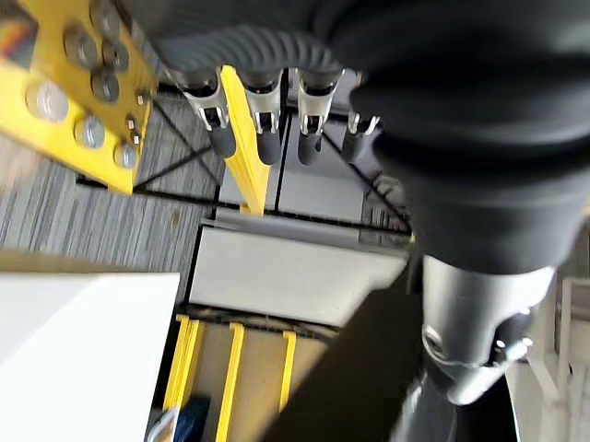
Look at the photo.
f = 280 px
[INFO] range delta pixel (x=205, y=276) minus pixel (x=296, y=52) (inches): 81.5
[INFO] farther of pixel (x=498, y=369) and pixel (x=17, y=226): pixel (x=17, y=226)
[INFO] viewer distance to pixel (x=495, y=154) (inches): 2.0
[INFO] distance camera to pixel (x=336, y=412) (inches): 4.1
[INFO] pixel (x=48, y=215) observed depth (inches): 37.4
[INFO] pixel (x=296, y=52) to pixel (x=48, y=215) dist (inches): 48.7
